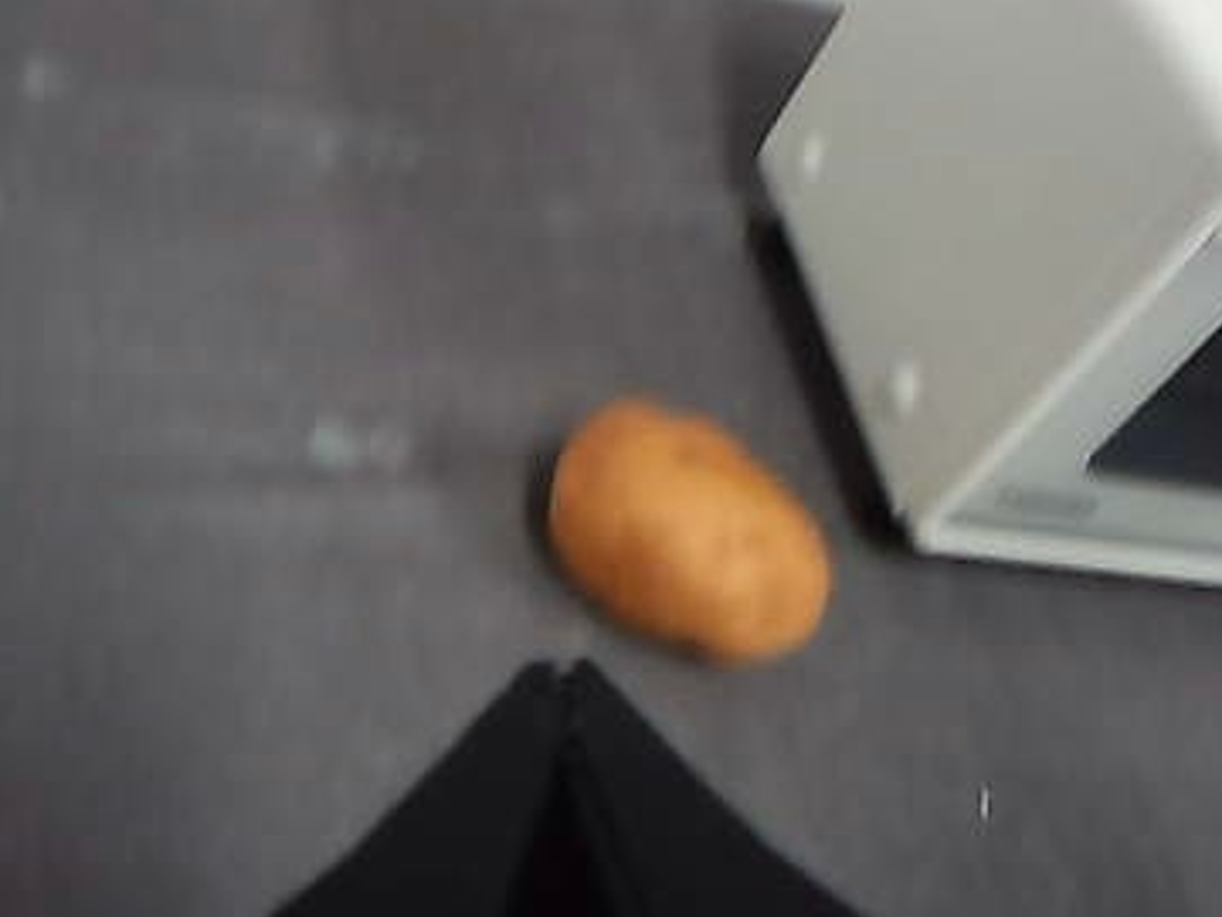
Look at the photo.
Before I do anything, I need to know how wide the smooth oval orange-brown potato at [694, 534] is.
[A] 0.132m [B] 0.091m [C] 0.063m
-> [B]
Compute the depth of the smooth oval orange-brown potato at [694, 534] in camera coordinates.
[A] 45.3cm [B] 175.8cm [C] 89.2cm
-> [A]
